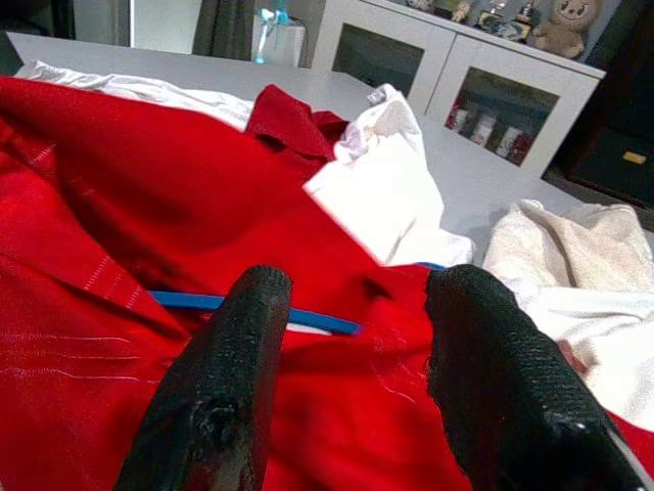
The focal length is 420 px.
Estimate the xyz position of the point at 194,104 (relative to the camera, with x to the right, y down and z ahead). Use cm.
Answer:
(-19.1, -19.6, 60.0)

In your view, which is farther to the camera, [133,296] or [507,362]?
[133,296]

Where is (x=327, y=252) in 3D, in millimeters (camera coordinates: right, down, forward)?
(0, 7, 238)

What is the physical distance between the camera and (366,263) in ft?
0.782

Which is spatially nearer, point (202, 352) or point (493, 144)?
point (202, 352)

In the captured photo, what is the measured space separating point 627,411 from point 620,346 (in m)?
0.068

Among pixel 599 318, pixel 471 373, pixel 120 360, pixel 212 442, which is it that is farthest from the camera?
pixel 599 318

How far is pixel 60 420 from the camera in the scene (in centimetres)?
12.0

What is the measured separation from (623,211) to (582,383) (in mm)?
554

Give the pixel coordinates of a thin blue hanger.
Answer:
(309, 319)

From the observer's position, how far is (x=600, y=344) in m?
0.299

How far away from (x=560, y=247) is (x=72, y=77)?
0.655m

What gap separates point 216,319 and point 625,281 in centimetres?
44.9

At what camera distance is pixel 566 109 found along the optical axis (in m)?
1.172

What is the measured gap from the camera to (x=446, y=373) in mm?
92

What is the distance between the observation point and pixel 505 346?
6.9 cm

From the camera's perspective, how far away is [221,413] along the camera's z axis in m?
0.059

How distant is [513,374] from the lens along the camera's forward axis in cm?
6.5
